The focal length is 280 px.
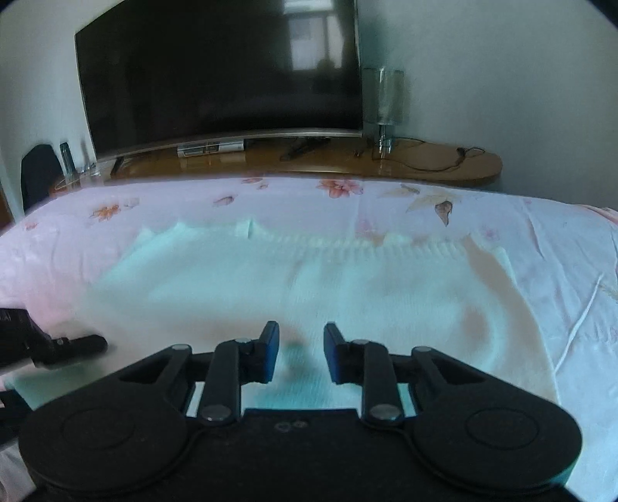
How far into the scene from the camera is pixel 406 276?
0.235m

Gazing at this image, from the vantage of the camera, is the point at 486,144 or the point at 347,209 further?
the point at 486,144

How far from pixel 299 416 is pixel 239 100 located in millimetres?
959

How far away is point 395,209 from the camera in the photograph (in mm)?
346

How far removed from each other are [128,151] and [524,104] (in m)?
1.634

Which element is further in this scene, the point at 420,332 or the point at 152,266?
the point at 152,266

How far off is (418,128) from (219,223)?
92.1 cm

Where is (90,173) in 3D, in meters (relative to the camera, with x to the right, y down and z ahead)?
(-1.064, -0.447, 1.118)

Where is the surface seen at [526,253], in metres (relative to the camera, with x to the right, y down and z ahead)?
(0.260, -0.010, 0.257)

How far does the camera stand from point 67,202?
0.498 metres

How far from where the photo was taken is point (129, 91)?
0.833 meters

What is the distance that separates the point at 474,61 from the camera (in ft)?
2.332

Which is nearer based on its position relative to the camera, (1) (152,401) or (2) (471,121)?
(1) (152,401)

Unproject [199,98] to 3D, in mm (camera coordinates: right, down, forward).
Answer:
(-349, -562, 826)

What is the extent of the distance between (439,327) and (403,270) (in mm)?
68

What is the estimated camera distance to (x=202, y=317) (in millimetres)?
213

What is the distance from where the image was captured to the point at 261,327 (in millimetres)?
203

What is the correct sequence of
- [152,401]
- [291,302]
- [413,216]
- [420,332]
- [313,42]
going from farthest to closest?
[313,42], [413,216], [291,302], [420,332], [152,401]

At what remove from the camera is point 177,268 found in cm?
26.9

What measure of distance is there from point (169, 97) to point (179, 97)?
0.046 metres

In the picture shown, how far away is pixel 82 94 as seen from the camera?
0.852 metres

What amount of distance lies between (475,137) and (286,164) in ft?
2.447

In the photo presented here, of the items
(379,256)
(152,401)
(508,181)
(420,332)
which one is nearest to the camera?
(152,401)
